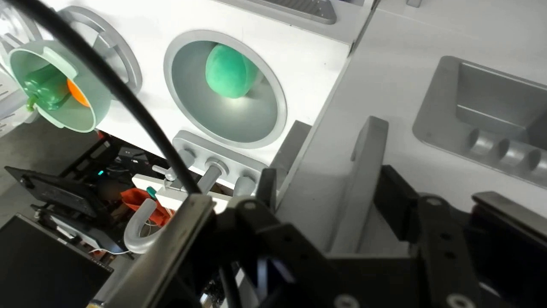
How long would a straight line from the surface at (247, 167) to the surface at (339, 279) be?
About 34.8 centimeters, straight-line.

How long would a straight line from the surface at (84, 284) to the surface at (267, 241) be?
About 262.5 centimeters, straight-line.

How long would a straight line from the surface at (122, 169) to the surface at (192, 40) be?
About 220.8 centimeters, straight-line.

Let me know the depth of the surface at (192, 40).
Close to 33.3 centimeters.

